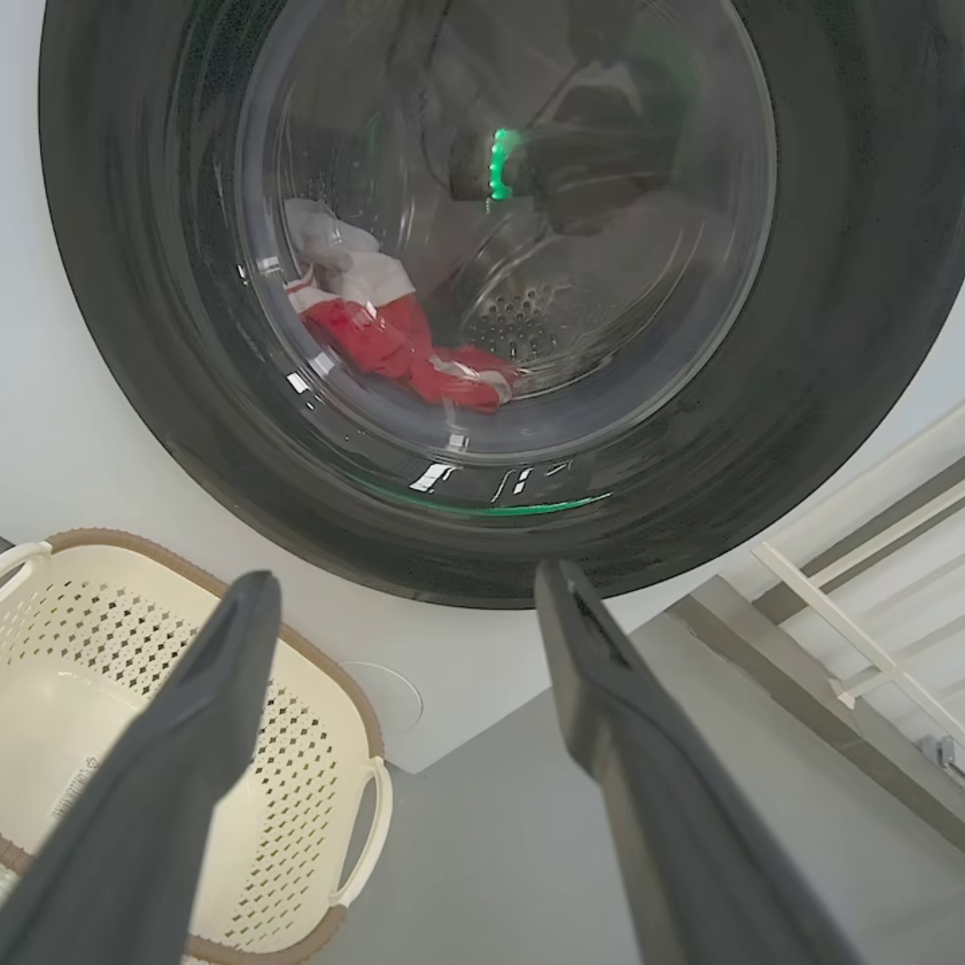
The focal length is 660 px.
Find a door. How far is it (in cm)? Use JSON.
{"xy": [145, 337], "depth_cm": 38.6}
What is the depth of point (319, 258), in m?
0.465
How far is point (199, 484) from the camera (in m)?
0.441
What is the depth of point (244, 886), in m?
0.477
